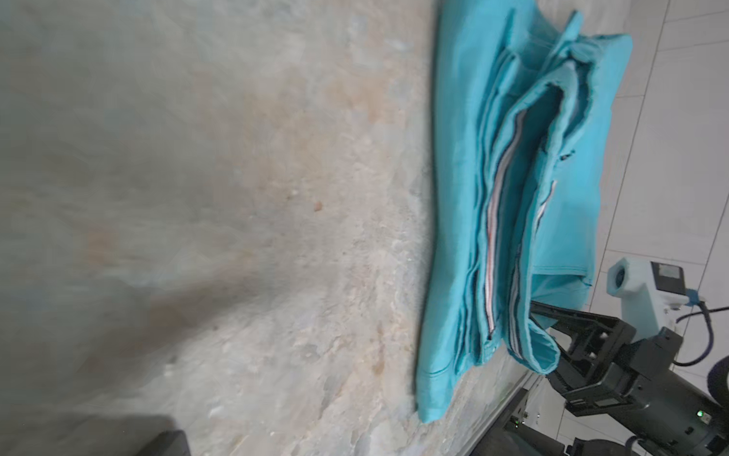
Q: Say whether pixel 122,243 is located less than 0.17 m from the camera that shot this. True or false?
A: True
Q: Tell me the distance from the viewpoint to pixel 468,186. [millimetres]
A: Approximately 166 mm
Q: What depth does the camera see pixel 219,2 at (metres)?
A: Approximately 0.083 m
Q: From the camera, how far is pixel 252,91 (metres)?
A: Approximately 0.093 m
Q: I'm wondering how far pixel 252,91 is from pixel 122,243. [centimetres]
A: Approximately 5.1 cm
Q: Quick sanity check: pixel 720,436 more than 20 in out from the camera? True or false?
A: False
